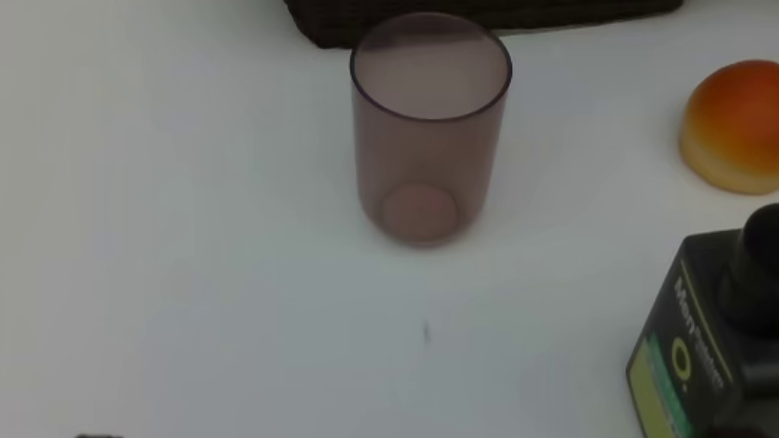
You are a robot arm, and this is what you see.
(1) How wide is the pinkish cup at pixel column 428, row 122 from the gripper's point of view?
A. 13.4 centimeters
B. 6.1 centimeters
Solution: B
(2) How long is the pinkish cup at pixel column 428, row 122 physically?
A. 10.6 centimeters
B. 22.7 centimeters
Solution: A
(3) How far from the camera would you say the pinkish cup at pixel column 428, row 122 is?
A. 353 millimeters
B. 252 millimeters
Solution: A
